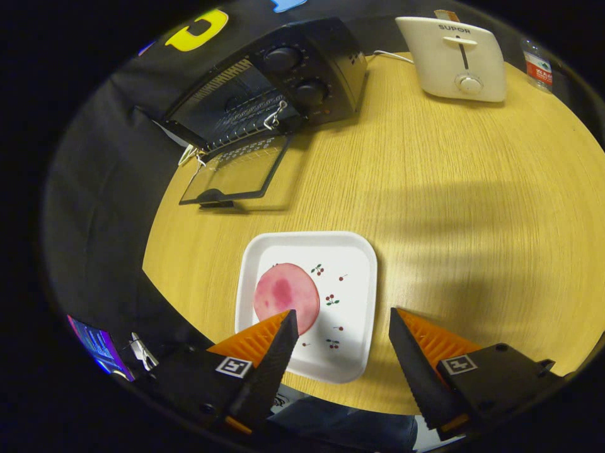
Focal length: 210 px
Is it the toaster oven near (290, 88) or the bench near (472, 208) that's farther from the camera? the toaster oven
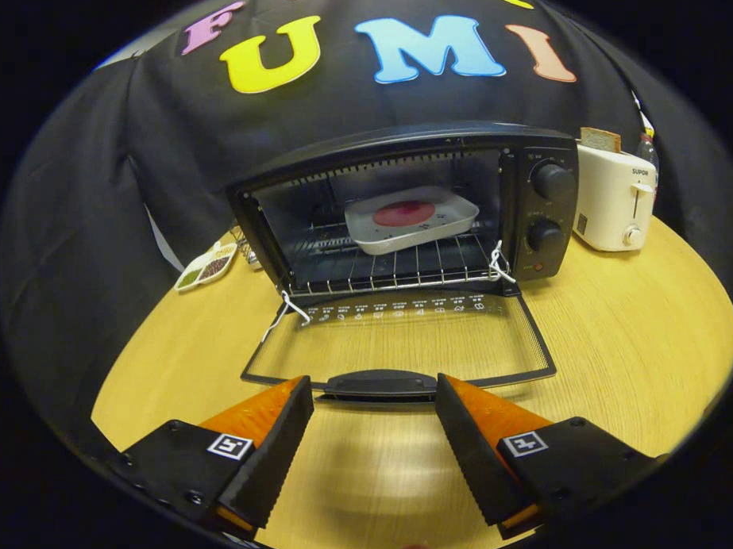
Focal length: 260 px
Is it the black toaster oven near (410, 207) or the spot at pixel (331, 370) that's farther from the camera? the black toaster oven near (410, 207)
